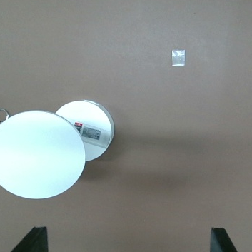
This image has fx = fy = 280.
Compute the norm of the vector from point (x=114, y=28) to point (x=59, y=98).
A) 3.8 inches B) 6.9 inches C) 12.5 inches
B
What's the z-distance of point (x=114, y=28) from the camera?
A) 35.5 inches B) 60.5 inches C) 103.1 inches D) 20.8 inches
D
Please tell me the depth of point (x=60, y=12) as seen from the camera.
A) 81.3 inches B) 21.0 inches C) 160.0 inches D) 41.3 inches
B
